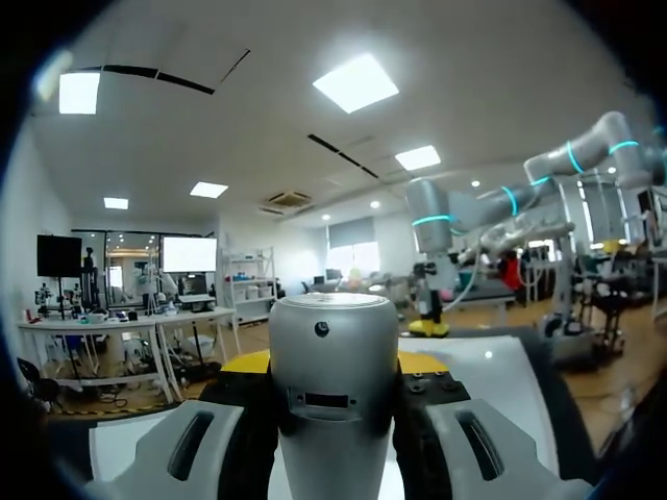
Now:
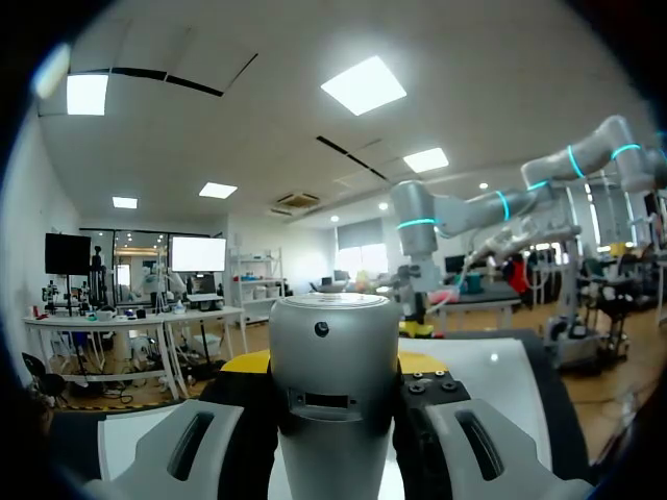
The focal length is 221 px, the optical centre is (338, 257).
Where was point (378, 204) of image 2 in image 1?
[370, 203]
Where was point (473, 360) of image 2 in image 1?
[470, 359]
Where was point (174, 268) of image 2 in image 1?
[165, 269]
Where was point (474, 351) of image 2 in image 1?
[471, 349]
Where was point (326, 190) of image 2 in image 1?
[317, 188]
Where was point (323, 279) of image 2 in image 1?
[315, 278]
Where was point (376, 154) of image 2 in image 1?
[368, 152]
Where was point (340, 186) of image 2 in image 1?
[331, 185]
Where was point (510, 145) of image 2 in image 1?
[502, 143]
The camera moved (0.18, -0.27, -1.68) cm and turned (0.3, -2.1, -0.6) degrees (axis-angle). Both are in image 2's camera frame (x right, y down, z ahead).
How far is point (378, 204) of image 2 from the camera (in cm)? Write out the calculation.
In image 1: (370, 203)
Lens distortion: small
Corrected for the turn = (370, 203) rotated by (-0.3, 2.1, 0.6) degrees = (379, 204)
Disparity in x = 379 - 378 = 1 px, too small to triangulate
Estimated depth ≈ 477.1 cm
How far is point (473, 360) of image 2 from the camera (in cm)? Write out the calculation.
In image 1: (470, 359)
Lens distortion: too large to triangulate
Estimated depth ≈ 43.7 cm
